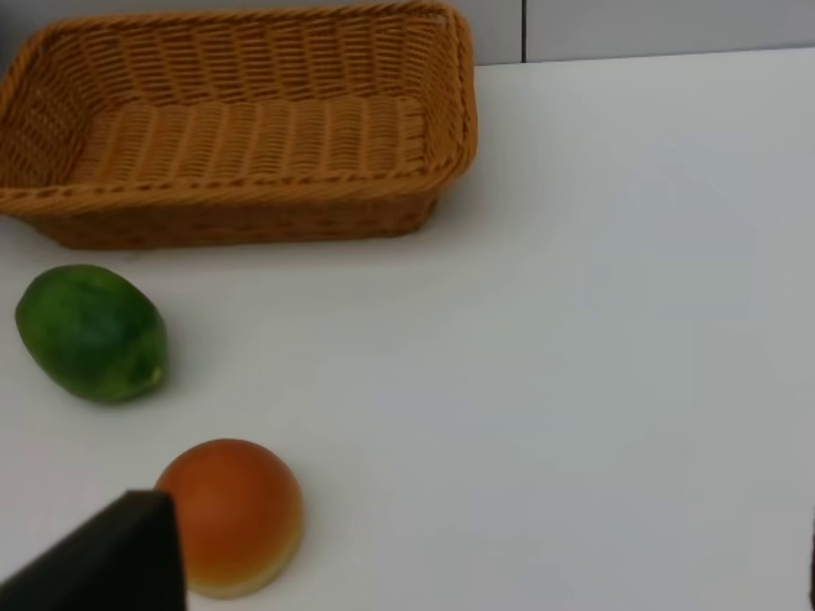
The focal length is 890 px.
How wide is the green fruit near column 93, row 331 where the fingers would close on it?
81 millimeters
